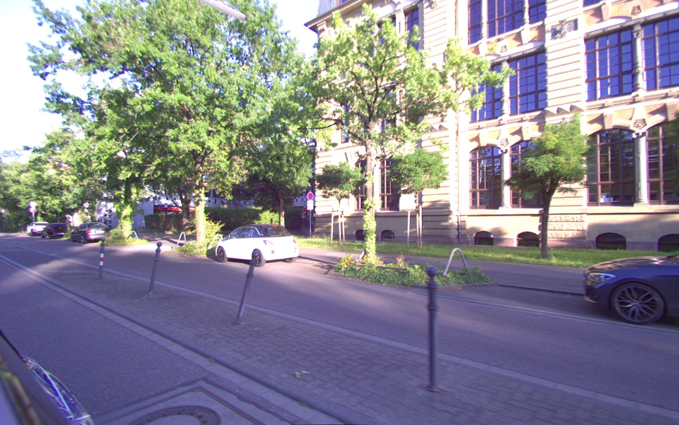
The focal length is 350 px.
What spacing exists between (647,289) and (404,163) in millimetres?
10977

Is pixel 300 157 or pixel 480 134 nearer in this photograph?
pixel 300 157

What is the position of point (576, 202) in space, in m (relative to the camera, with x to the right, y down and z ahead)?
(11.60, -0.40, 16.88)

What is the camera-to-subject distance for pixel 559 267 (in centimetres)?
1141

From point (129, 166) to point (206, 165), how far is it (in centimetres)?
434

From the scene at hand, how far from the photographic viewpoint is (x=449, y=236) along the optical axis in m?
19.9

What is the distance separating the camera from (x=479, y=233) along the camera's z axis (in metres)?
20.1

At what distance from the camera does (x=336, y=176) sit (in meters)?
18.8

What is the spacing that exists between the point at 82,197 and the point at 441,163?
28.9m

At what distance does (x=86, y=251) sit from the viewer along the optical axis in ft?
64.7

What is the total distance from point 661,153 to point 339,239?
17.9 m

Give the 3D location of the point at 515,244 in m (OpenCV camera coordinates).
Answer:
(9.55, 1.71, 18.59)

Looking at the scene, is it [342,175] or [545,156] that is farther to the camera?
[342,175]

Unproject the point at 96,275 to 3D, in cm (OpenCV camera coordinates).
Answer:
(-654, 172, 969)

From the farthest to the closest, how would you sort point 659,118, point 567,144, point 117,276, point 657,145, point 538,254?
point 657,145
point 659,118
point 538,254
point 567,144
point 117,276

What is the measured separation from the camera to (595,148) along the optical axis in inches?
503

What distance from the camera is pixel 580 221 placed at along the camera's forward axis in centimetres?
1675

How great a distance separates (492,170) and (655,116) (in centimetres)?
860

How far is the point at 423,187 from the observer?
15.9 m

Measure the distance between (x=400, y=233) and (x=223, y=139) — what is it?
1284cm

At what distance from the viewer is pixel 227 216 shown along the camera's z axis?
104 feet

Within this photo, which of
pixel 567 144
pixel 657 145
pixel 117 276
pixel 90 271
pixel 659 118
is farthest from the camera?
pixel 657 145

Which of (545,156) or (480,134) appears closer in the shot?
(545,156)
